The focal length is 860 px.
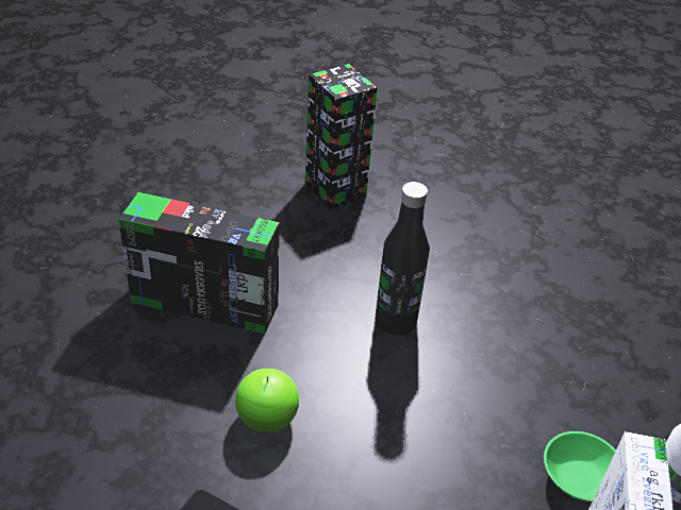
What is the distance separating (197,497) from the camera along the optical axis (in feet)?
3.187

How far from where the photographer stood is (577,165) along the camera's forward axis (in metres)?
1.512

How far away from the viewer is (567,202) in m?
1.431

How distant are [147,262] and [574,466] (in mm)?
600

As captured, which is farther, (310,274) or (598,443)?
(310,274)

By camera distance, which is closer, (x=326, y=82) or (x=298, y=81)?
(x=326, y=82)

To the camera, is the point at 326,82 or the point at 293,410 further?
the point at 326,82

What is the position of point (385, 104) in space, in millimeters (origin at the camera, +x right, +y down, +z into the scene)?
(85, -284, 1623)

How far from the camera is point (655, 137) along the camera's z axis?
1593mm

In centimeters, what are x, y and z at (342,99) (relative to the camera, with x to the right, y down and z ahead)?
(0.2, -22.6, 124.7)

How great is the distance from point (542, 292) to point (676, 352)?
20.0cm

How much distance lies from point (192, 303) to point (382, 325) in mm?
262

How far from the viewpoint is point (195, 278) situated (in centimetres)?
113.6

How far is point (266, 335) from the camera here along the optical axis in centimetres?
117.2

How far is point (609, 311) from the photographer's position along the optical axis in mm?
1244

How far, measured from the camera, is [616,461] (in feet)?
2.819

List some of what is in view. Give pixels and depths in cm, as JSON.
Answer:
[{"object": "box", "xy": [201, 261], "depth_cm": 111.1}, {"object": "bowl", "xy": [578, 463], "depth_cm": 104.1}, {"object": "bottle", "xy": [403, 266], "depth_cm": 109.9}]

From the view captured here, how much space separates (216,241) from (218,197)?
12.58 inches
